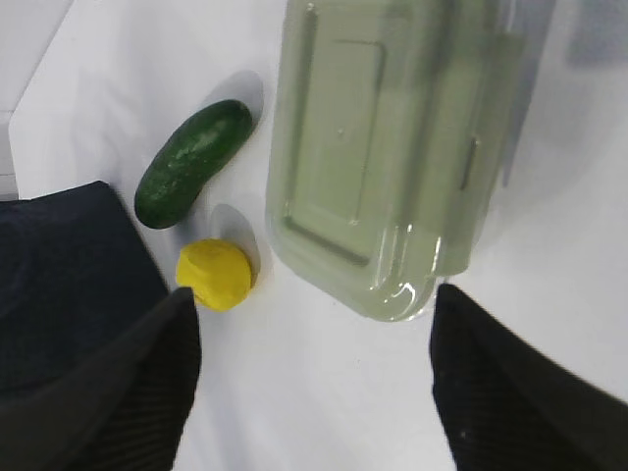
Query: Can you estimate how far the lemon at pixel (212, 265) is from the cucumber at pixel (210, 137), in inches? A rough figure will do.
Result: around 3 in
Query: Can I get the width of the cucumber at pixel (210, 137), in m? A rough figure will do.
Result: around 0.04 m
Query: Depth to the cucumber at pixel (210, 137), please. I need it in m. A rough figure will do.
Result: around 0.32 m
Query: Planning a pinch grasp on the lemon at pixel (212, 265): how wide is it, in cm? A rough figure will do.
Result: around 6 cm
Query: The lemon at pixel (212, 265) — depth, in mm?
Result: around 333 mm
